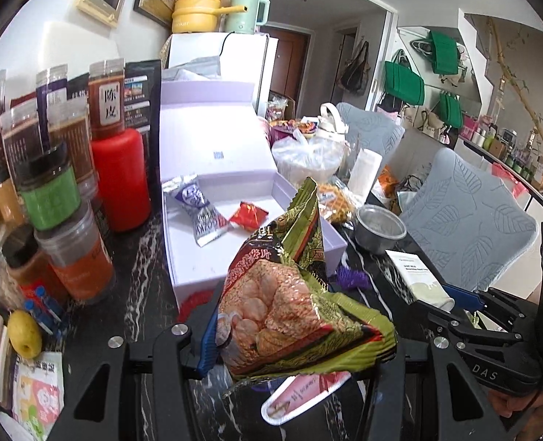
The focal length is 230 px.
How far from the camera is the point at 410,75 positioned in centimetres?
137.0

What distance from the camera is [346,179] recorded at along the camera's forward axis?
0.58m

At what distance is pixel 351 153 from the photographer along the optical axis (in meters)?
0.55

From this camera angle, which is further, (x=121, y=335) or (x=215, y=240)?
(x=215, y=240)

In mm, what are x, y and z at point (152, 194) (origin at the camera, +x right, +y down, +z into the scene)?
(-243, -54, 410)

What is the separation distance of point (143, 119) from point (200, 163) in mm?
146

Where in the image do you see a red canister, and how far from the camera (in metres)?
(120, 178), 0.266 metres

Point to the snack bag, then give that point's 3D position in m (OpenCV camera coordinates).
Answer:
[296, 302], at (0.007, 0.024, 0.063)

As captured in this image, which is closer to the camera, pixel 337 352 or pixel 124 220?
pixel 337 352

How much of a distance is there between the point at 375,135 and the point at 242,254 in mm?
812

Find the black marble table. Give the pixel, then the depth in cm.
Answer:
[139,258], 27.9 cm

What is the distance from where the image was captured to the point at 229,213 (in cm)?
39.2

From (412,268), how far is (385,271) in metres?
0.16

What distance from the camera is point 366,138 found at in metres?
0.75

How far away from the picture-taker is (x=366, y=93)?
1.72 m

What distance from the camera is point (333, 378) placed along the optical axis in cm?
18.1

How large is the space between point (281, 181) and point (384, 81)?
186.9 cm

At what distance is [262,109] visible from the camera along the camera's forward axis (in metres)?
1.02

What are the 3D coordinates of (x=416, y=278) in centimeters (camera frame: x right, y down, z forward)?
(13.5, 5.3, 17.3)

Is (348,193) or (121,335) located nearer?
(121,335)
